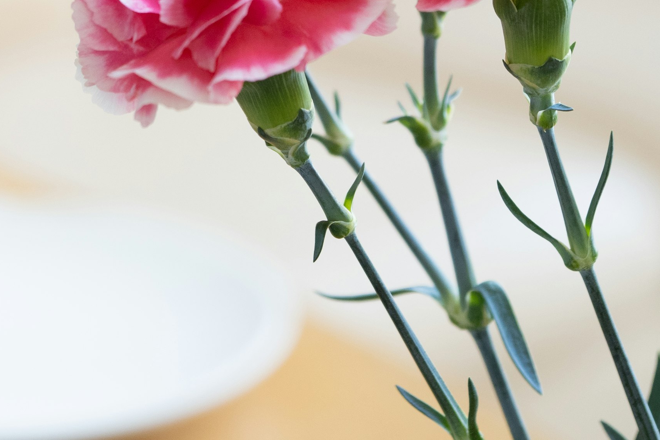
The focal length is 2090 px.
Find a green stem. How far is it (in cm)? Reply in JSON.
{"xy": [386, 299], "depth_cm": 40.4}
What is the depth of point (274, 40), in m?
0.397
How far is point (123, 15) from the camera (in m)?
0.402
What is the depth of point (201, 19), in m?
0.394
